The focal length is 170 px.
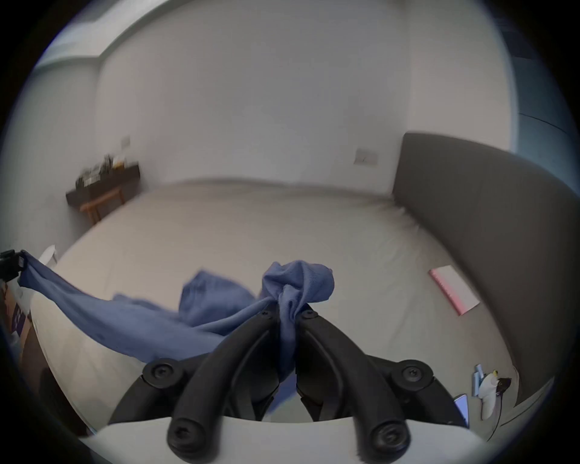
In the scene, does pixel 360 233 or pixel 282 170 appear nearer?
pixel 360 233

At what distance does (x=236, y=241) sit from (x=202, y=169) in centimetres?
93.1

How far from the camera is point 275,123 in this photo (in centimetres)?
100.0

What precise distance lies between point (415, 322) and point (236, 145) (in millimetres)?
1350

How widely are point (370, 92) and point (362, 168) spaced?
56.4 cm

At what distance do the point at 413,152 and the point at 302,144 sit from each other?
2.437 ft

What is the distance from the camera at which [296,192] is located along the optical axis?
1.074m

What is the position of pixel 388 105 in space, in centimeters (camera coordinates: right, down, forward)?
(68.1, -88.1, 84.9)

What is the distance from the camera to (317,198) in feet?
3.340

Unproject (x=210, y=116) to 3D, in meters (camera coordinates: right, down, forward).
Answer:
(-0.578, -0.842, 0.968)

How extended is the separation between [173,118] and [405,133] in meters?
1.742

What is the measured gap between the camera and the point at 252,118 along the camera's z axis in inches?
38.72

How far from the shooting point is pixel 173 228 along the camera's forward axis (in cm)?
65.8

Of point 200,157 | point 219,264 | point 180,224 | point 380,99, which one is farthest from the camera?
point 200,157

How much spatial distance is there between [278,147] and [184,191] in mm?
737

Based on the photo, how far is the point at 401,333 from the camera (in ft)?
1.029

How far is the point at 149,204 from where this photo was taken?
892 millimetres

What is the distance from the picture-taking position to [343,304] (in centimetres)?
40.0

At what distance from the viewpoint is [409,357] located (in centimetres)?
25.5

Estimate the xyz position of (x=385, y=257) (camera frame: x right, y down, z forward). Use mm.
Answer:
(348, 92, 562)

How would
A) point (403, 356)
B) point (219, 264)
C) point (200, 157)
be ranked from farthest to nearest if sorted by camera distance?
point (200, 157) → point (219, 264) → point (403, 356)

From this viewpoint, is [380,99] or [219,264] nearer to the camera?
[219,264]
